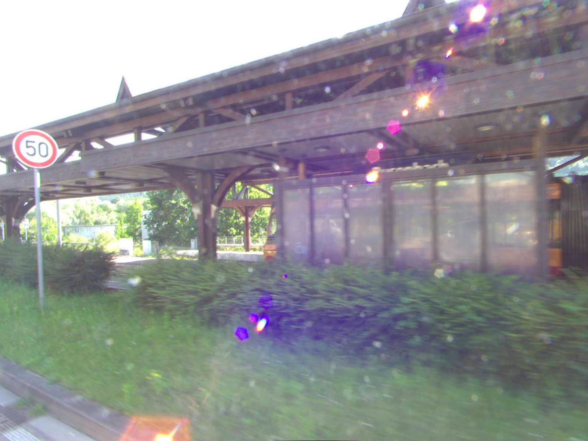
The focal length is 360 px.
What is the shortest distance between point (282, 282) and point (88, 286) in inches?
200

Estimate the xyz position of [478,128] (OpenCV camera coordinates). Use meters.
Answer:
(2.48, -1.18, 4.72)

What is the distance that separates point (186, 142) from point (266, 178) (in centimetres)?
342

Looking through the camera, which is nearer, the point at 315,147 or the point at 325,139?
the point at 325,139

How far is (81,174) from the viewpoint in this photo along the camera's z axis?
28.7ft

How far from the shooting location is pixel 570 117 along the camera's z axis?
172 inches

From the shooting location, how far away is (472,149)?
635 centimetres

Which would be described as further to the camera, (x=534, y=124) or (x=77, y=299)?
(x=77, y=299)

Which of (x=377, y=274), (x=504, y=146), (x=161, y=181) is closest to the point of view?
(x=377, y=274)

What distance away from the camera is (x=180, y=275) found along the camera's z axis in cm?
577

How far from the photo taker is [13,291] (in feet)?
25.2

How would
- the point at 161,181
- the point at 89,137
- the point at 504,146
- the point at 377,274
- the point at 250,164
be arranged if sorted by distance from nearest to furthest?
the point at 377,274
the point at 504,146
the point at 250,164
the point at 161,181
the point at 89,137

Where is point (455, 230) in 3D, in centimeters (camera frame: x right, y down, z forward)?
(209, 12, 455)

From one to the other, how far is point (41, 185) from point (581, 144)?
42.2 feet

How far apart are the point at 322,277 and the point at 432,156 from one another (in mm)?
2791

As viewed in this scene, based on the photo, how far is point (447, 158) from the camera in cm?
576

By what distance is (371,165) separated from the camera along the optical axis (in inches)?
253

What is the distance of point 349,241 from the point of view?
211 inches

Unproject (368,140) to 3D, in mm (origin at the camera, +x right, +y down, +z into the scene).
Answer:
(1174, -1193, 5590)

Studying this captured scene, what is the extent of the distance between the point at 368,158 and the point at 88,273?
6123 mm

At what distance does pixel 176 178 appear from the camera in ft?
26.9

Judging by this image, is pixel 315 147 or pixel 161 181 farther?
pixel 161 181

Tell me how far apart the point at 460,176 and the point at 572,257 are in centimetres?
960
